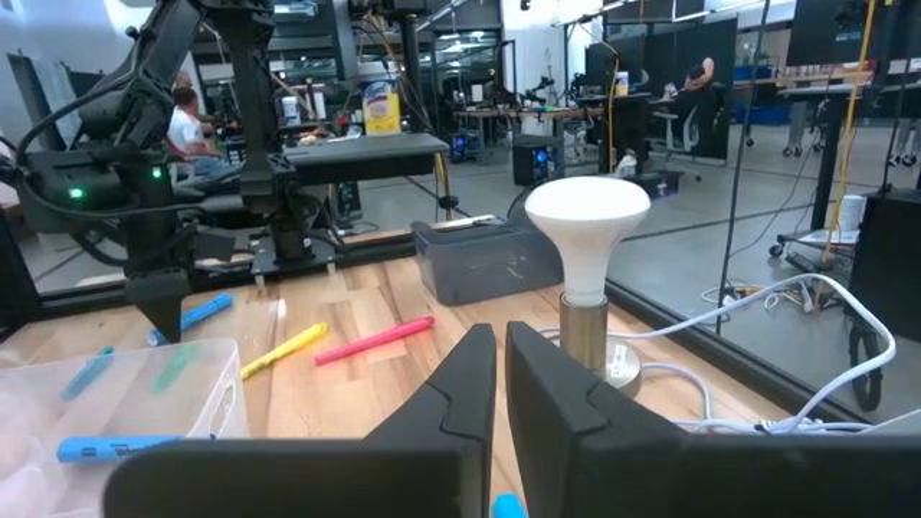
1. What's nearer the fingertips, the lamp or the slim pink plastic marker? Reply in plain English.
Looks like the lamp.
